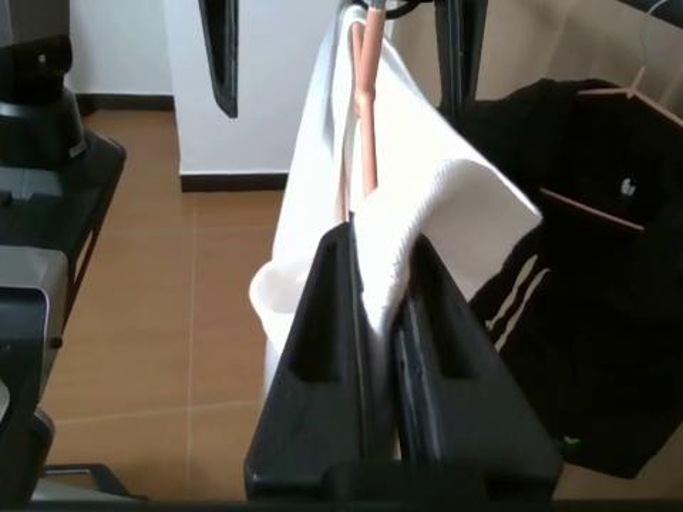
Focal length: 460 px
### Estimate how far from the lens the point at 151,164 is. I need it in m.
I'd estimate 2.094 m.

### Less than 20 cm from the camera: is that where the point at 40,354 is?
No.

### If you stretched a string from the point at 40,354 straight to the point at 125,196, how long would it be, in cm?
167.6 cm

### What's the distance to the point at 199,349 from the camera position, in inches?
Maybe 54.7 in.

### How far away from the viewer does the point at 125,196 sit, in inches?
The point at 125,196 sits about 74.2 in away.

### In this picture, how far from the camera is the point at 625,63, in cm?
69.4 cm, roughly.

